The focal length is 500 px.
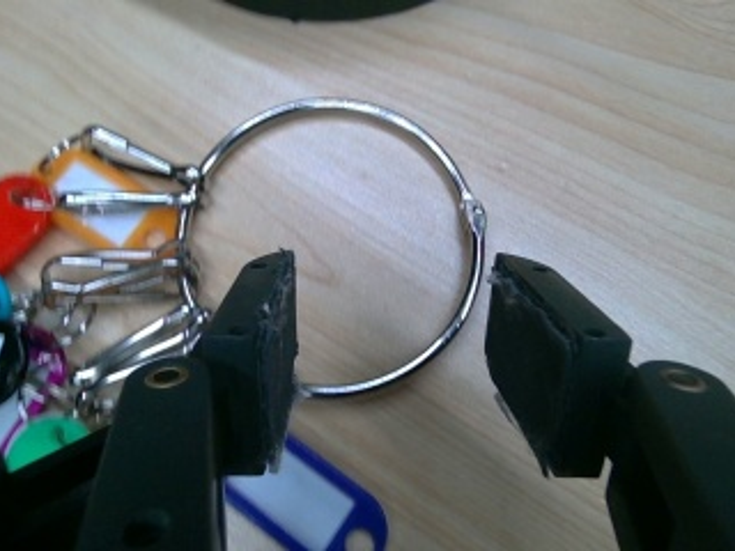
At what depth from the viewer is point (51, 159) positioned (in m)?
0.136

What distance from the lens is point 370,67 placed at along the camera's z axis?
15.9 cm

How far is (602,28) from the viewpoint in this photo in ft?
0.547

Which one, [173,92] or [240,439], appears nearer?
[240,439]

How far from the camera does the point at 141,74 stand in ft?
0.515

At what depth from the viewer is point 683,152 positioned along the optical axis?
0.503 feet

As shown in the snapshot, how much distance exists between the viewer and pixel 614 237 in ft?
0.474

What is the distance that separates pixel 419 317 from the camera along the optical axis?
13.6 centimetres

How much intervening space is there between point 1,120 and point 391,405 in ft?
0.483

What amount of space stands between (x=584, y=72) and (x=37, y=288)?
177mm

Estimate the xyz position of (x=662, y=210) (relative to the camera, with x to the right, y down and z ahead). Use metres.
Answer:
(0.086, -0.019, 0.148)

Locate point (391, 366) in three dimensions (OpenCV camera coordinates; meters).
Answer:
(0.006, 0.024, 0.132)

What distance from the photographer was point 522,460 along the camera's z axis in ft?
0.413

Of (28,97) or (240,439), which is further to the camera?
(28,97)

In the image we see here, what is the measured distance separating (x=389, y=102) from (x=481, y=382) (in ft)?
0.291

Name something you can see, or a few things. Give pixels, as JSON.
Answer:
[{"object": "large metal key ring", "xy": [343, 244]}]

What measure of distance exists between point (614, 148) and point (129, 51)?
6.15 inches

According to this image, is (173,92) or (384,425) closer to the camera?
(384,425)
